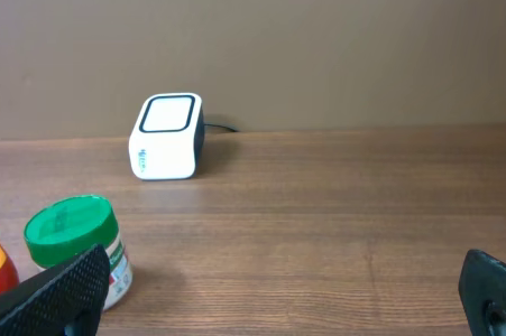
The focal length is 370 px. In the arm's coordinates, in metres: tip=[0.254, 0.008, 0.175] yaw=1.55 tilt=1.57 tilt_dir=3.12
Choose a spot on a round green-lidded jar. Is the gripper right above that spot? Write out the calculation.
Round green-lidded jar: at (75, 224)
Where the gripper would land: below the picture
Gap right in the picture ≈ -0.172 m
Gap up in the picture ≈ 0.159 m
Picture right, in the arm's axes = (cos(yaw), sin(yaw)) = (cos(1.55), sin(1.55)) = (0.021, 1.000)
Picture up, in the arm's axes = (-sin(yaw), cos(yaw)) = (-1.000, 0.021)
Move = gap right * picture right + gap up * picture up = -0.172 * (0.021, 1.000) + 0.159 * (-1.000, 0.021) = (-0.163, -0.169) m
Goal = tip + move = (0.254, 0.008) + (-0.163, -0.169) = (0.091, -0.161) m
Distance to move = sqrt((-0.163)^2 + (-0.169)^2) = 0.235 m
Lined up (within 0.02 m)? 0.235 >= 0.02, so no
